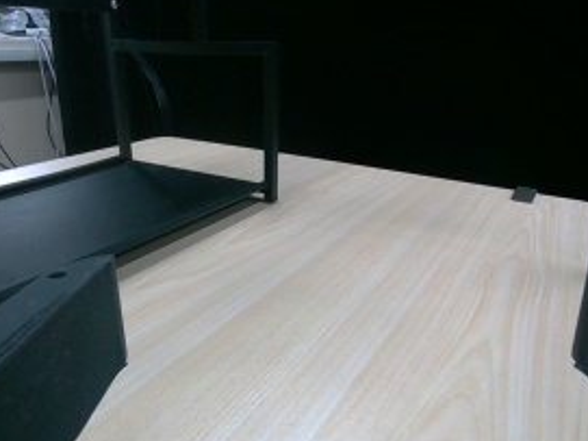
**Pick the farther one: the spot at [552, 435] or the spot at [337, 185].
(A) the spot at [337, 185]
(B) the spot at [552, 435]**
A

**Does the spot at [185, 253] appear deeper in the image than the spot at [417, 146]?
(A) Yes
(B) No**
B

**Camera distance of the spot at [563, 300]?
(A) 0.155 m
(B) 0.090 m
(C) 0.266 m
(D) 0.456 m**
C

**What's the camera's distance to the spot at [276, 16]?
(A) 0.618 m
(B) 0.325 m
(C) 2.235 m
(D) 1.175 m**
D

**Tell me how far into the scene the spot at [5, 242] sits, measured from the camera.
(A) 0.329 m
(B) 0.173 m
(C) 1.183 m
(D) 0.623 m**
A

**how far between the spot at [417, 146] and the spot at [185, 253]
(A) 0.798 m
(B) 0.271 m
(C) 0.465 m
(D) 1.370 m**
A

